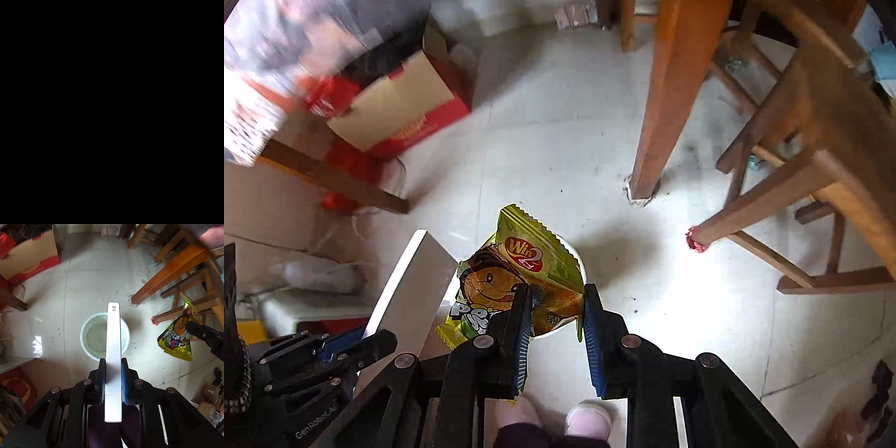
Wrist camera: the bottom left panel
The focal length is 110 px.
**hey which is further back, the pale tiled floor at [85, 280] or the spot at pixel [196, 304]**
pale tiled floor at [85, 280]

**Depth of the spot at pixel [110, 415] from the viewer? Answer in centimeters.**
8.1

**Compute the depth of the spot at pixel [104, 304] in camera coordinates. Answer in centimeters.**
56.5

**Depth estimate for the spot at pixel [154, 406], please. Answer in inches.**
2.0

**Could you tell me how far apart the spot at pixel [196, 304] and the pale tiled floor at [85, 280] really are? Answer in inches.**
22.7

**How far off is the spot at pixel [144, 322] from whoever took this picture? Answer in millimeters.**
611

